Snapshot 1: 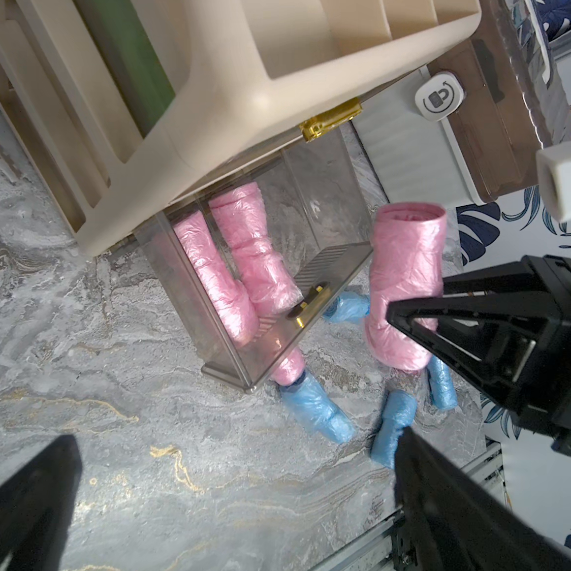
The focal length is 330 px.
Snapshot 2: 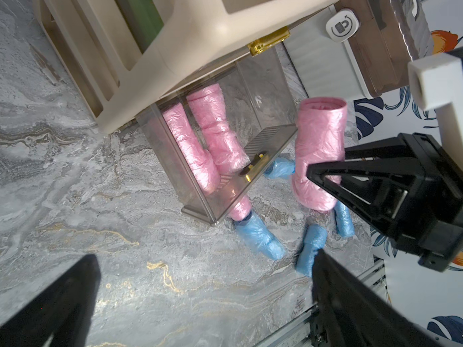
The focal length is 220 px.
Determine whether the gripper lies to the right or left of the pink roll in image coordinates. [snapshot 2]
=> left
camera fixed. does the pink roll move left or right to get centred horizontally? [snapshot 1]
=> left
